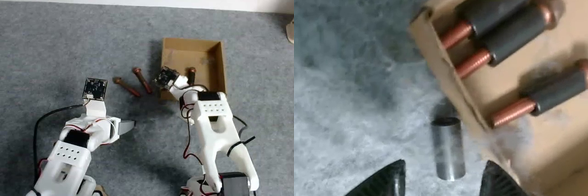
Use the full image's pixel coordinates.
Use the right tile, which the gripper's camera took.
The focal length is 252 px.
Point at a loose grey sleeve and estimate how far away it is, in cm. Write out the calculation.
Location: (447, 148)
Edge pixels: (445, 117), (451, 180)
Span in pixels = √((451 − 445)² + (180 − 117)²) = 63 px
Physical span ≈ 3.8 cm
Depth = focal length × physical span / span in pixels = 252 × 3.8 / 63 = 15.2 cm
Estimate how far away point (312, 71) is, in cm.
13.2
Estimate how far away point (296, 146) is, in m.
0.137
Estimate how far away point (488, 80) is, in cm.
15.9
